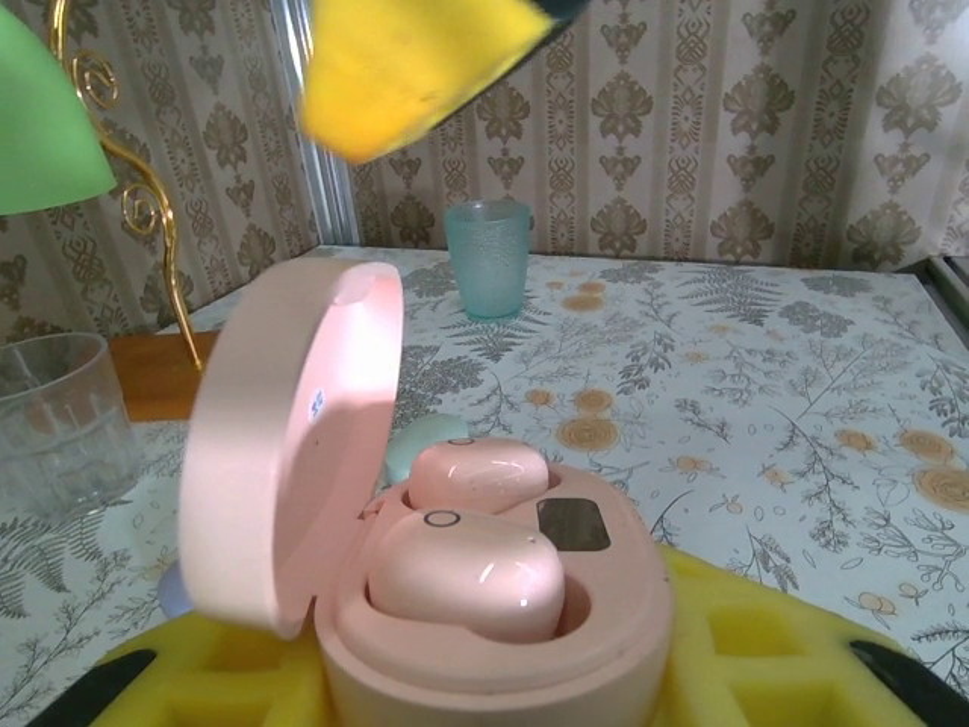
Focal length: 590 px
the depth move for the pink charging case at 258,473 to reach the seated earbud at 486,476, relative to the camera, is farther
Relative to the pink charging case at 258,473, the teal cup at 489,234 is on the right in the image.
In this photo, the way the seated earbud at 486,476 must go, left or right, to reach the pink charging case at 258,473 is left.
